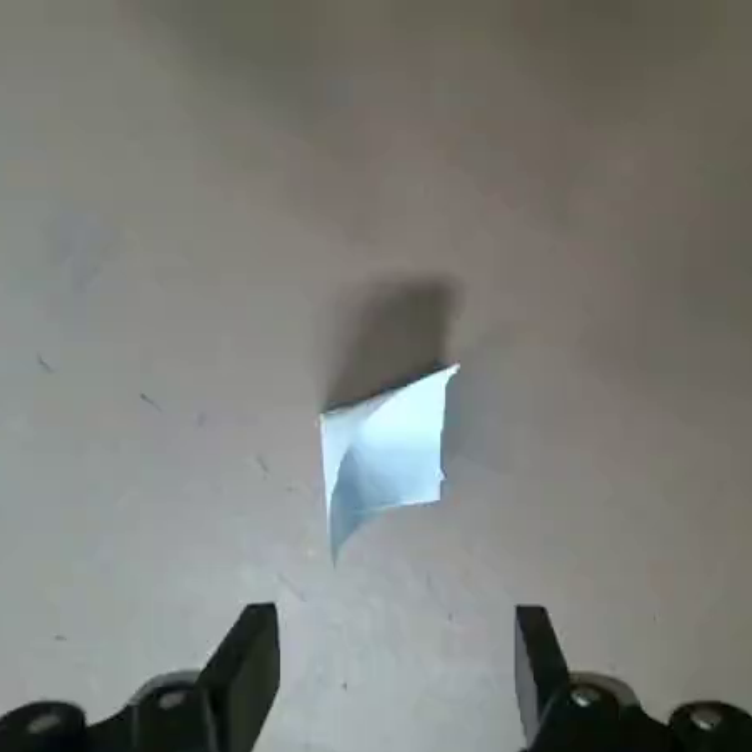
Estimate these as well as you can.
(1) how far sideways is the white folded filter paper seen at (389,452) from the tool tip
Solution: Left: 0.9 cm
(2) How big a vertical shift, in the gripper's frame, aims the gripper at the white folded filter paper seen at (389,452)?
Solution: Up: 2.7 cm
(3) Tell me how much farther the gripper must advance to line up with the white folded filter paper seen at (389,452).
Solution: 8.3 cm
